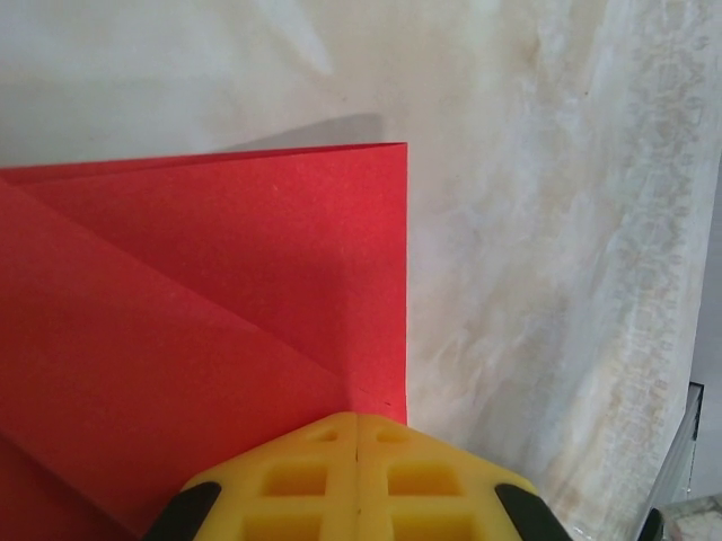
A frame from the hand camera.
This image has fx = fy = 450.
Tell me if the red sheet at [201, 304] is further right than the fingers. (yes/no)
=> no
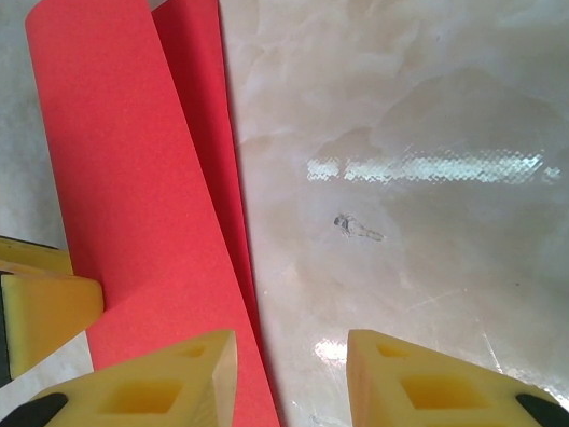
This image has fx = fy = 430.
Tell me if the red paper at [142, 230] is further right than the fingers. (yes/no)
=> no
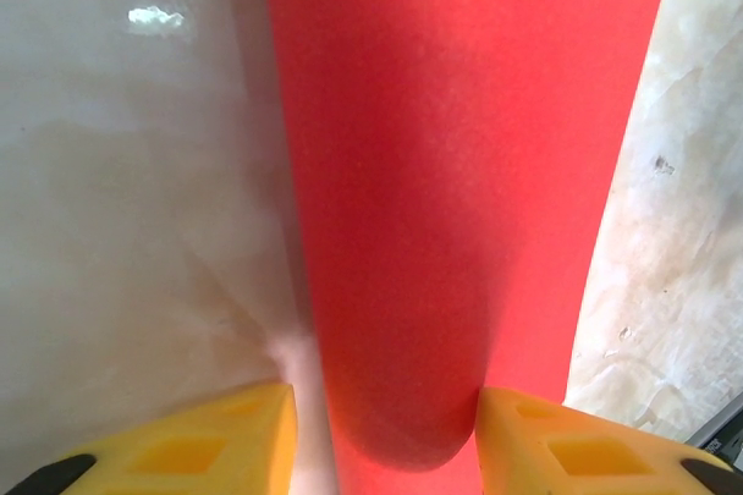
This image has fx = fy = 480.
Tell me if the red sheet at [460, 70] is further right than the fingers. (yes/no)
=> yes
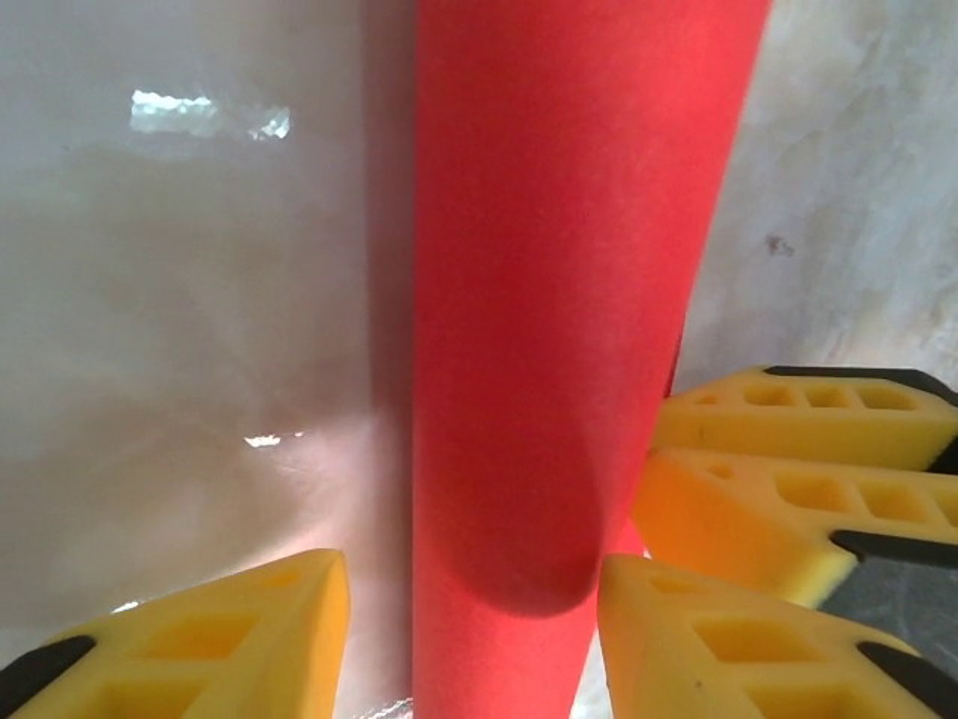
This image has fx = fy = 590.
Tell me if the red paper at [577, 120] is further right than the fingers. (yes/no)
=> yes
